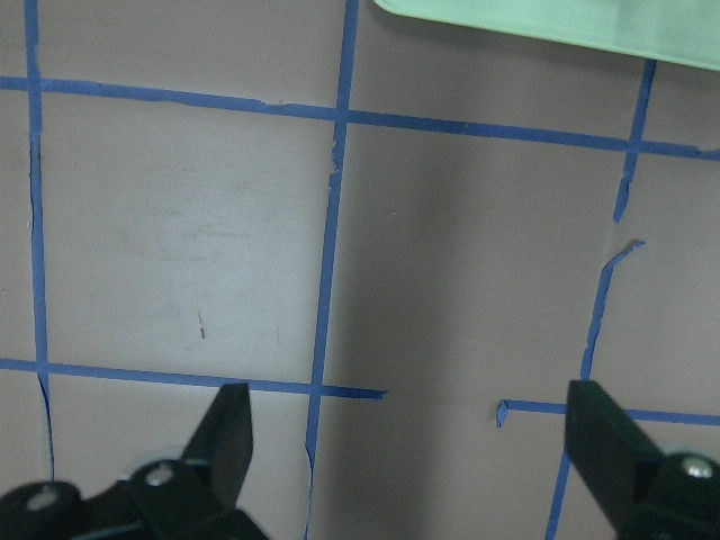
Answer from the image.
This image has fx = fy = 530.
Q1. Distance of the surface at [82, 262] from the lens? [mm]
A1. 434 mm

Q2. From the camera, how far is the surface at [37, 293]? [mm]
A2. 440 mm

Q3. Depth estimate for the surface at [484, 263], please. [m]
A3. 0.445 m

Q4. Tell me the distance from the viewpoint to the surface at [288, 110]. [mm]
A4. 412 mm

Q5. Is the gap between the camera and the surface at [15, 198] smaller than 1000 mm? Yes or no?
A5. yes

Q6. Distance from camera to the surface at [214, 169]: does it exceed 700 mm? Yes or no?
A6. no

